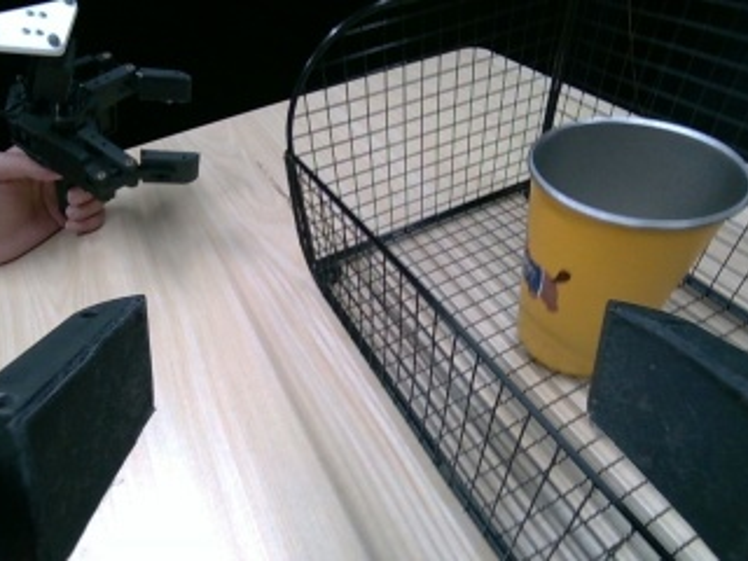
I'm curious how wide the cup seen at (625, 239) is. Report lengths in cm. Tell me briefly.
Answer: From the image, the width of the cup seen at (625, 239) is estimated at 8.2 cm.
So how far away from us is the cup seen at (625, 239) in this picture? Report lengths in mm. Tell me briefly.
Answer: The cup seen at (625, 239) sits 197 mm from the camera.
